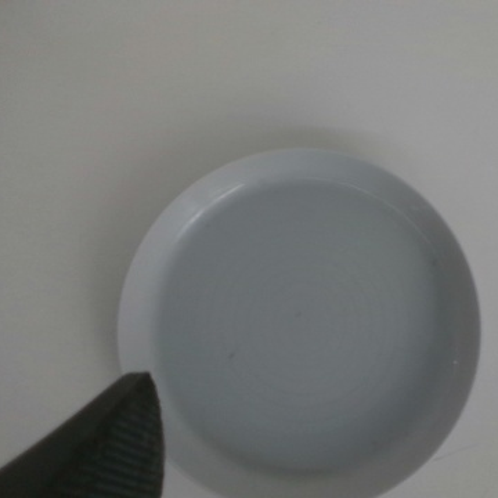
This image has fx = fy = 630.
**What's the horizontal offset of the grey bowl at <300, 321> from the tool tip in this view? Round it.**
1 inch to the left.

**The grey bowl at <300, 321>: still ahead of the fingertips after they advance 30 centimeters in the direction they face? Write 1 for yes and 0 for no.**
0

